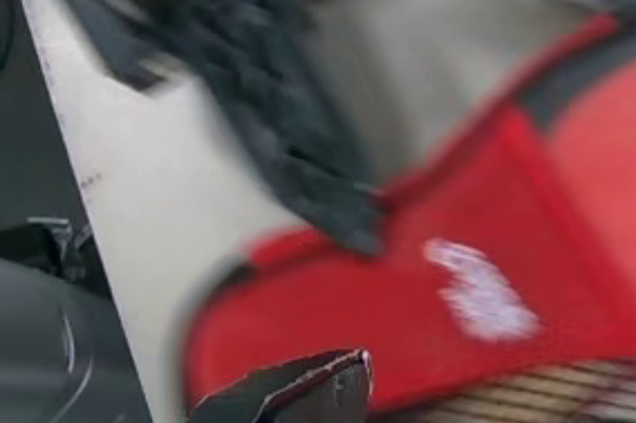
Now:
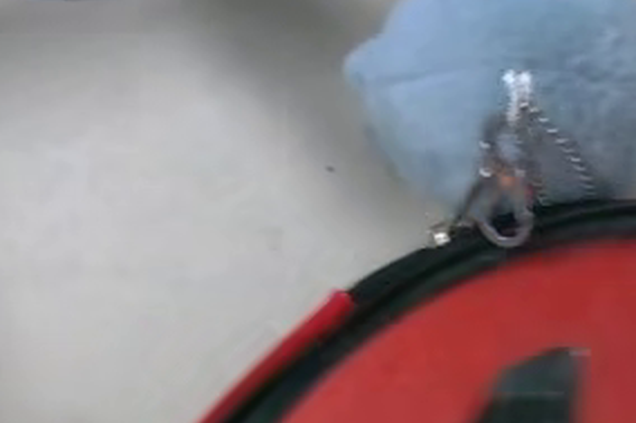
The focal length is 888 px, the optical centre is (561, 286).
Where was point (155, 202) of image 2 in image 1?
out of view
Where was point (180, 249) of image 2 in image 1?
out of view
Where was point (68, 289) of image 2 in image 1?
out of view
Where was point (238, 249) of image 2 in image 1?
out of view
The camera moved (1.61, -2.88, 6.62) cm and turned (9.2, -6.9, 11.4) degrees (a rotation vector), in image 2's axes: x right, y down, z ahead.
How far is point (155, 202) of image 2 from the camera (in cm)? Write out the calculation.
In image 1: out of view, so can't triangulate
Depth by eye ≈ 27.9 cm
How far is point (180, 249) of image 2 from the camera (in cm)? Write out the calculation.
In image 1: out of view, so can't triangulate
Depth by eye ≈ 27.0 cm
